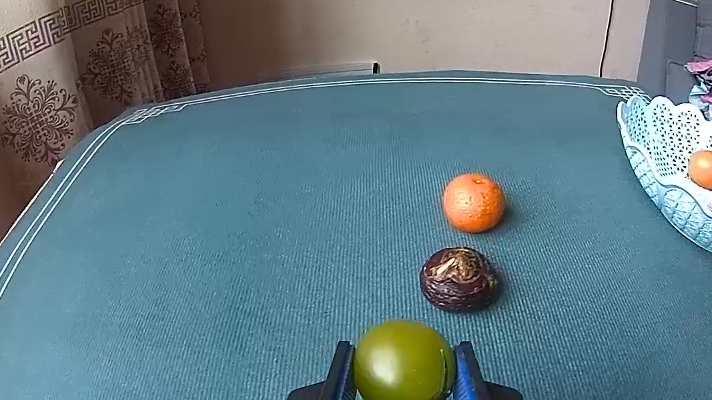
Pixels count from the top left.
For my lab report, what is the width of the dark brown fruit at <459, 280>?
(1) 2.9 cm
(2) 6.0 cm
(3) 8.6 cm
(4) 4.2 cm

4

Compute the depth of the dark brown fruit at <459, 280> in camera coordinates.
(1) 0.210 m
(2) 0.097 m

1

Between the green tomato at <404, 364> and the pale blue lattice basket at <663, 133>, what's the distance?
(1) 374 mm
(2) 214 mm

1

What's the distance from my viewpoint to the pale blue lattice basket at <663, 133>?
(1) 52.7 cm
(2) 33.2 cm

2

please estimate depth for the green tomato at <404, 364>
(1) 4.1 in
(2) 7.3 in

1

